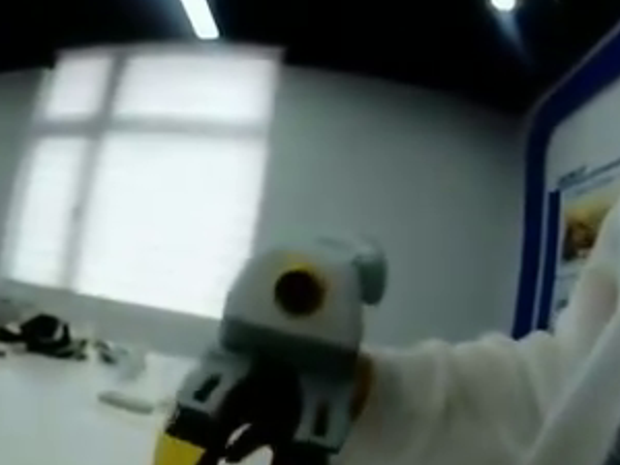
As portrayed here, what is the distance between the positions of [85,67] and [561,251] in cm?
307.9

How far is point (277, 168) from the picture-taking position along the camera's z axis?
2.529m

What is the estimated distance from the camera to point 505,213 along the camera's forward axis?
2.544 metres

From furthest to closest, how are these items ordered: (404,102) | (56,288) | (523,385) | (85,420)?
(404,102) → (56,288) → (85,420) → (523,385)

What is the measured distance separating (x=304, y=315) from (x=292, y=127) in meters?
2.448

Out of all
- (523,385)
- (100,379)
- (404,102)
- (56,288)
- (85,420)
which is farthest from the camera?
(404,102)

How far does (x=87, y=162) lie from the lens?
8.151 ft

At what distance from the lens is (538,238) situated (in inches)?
88.87

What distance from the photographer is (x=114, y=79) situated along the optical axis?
2592 millimetres

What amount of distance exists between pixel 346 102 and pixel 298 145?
1.381 feet

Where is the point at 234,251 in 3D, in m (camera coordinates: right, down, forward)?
(-0.422, 0.103, 2.436)

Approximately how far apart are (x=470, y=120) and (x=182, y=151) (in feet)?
5.909

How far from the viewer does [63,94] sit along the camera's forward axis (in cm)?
256.2

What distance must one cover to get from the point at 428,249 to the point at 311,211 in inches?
27.96

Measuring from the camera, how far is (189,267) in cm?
240.7

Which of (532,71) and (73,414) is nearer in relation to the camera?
(73,414)

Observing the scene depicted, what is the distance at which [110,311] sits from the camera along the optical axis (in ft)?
7.668

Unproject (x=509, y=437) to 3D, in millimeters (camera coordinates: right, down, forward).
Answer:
(170, 151, 301)

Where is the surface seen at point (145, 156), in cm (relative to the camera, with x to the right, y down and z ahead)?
(-96.7, -49.4, 250.8)

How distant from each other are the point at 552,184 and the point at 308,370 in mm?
2408

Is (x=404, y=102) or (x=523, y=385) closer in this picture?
(x=523, y=385)

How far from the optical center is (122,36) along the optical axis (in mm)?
2644

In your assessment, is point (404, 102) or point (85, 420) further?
point (404, 102)
